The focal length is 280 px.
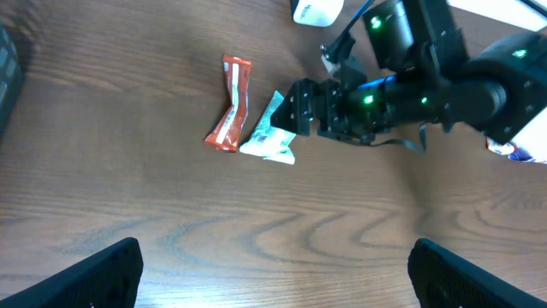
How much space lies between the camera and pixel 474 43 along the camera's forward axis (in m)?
0.719

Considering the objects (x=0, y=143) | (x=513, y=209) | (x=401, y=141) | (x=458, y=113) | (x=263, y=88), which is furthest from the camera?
(x=513, y=209)

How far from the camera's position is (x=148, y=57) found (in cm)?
44.1

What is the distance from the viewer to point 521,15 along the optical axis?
76.7 centimetres

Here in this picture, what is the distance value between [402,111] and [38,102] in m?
0.463

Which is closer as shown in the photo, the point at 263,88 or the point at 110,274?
the point at 110,274

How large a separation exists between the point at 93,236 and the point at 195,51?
1.040 feet

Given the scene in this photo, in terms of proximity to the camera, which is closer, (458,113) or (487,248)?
(458,113)

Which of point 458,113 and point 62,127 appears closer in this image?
point 458,113

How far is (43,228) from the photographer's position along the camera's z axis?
35.0 centimetres

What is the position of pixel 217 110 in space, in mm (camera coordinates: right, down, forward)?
(-91, -72, 457)

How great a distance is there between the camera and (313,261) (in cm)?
45.0

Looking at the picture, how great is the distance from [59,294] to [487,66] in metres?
0.291

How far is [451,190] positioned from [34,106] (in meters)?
0.738

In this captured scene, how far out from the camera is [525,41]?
23.1 cm

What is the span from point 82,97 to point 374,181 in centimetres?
49.6

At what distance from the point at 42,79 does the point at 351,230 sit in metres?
0.524

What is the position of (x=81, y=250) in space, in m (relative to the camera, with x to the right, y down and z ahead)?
(-0.246, 0.124, 0.357)

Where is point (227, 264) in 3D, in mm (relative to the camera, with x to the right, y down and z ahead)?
(-67, 161, 409)

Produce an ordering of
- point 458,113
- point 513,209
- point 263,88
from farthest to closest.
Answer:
1. point 513,209
2. point 263,88
3. point 458,113

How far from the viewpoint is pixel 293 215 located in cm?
45.7

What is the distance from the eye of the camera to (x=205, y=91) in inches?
18.02

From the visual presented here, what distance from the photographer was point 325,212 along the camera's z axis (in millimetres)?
476
